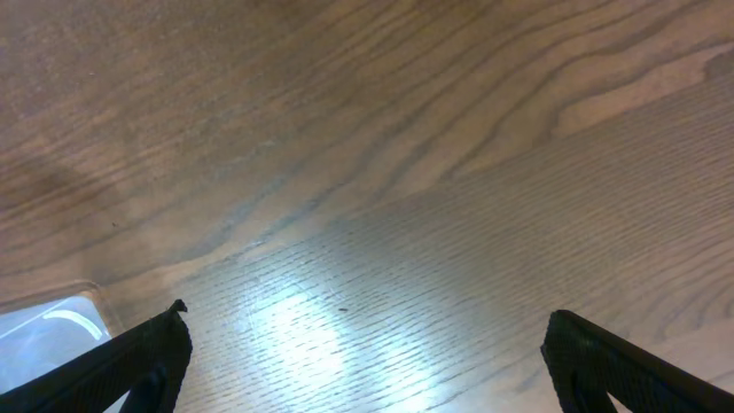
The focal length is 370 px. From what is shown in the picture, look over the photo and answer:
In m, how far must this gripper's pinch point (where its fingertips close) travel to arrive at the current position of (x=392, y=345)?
0.19

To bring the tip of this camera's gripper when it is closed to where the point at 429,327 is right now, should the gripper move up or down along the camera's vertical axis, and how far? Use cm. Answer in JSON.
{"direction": "down", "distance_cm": 5.3}

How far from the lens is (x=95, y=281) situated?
0.813ft

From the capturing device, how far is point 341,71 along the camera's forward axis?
8.84 inches

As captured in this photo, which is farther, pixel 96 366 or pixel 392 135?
pixel 392 135

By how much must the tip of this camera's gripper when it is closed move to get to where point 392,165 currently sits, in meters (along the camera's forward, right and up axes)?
(0.144, 0.019, 0.060)

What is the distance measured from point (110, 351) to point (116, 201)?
0.20m

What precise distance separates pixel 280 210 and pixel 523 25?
18.9 centimetres

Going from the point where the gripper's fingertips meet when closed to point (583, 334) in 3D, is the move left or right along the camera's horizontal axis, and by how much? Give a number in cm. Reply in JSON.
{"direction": "right", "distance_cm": 4.7}

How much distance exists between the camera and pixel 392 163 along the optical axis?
239 millimetres

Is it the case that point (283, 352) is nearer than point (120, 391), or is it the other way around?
point (120, 391)

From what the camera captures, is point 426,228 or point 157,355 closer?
point 157,355

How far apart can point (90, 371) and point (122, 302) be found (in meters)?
0.22

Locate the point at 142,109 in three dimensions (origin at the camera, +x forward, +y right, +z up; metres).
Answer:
(0.224, -0.134, 0.058)

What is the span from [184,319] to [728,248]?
389 millimetres

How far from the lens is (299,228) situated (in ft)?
0.81

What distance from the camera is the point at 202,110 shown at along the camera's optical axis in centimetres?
22.6

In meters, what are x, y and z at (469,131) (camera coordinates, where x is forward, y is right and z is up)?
(0.236, 0.067, 0.047)

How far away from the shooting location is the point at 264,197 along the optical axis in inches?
9.44

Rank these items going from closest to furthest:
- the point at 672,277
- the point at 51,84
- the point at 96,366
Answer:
1. the point at 96,366
2. the point at 51,84
3. the point at 672,277

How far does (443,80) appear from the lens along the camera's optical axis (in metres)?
0.23

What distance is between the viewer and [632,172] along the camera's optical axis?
248 mm

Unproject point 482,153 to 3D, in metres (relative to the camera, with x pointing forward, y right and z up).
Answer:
(0.240, 0.077, 0.033)

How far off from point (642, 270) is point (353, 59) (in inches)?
9.85

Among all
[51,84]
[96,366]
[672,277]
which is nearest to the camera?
[96,366]

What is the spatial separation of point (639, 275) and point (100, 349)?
318 millimetres

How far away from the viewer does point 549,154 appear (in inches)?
9.53
